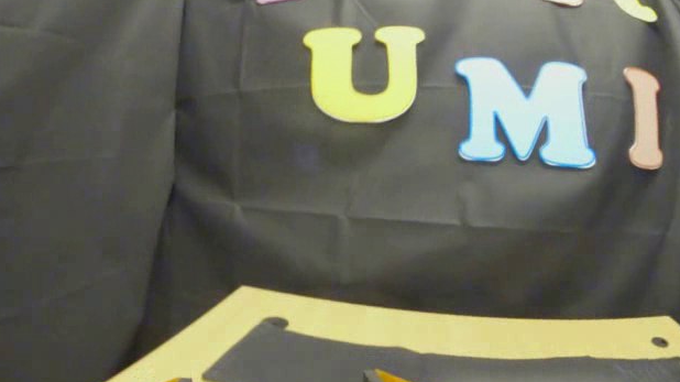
Input: What's the z-distance of the surface at (x=343, y=164) from the camera in cm?
Output: Approximately 102.7 cm.
Input: Estimate the true distance between the yellow table seen at (x=453, y=328) and the surface at (x=50, y=138). Measure in cm.
Output: ~117.5 cm
Input: Less than 120 cm from the camera: is that where the surface at (x=86, y=123) is? Yes or no?
Output: Yes.
Input: Checking: how far is the surface at (x=363, y=255) from my camera right now in cm?
Output: Maybe 99.3 cm.
Input: The surface at (x=476, y=362) or the surface at (x=50, y=138), farther from camera?
Output: Farther: the surface at (x=50, y=138)
Input: What depth does the camera see the yellow table seen at (x=453, y=328) at in cm?
Output: Approximately 65.9 cm.
Input: how far away is the surface at (x=374, y=254) from the surface at (x=343, y=164)
Measure in cm.
Output: About 30.7 cm apart.
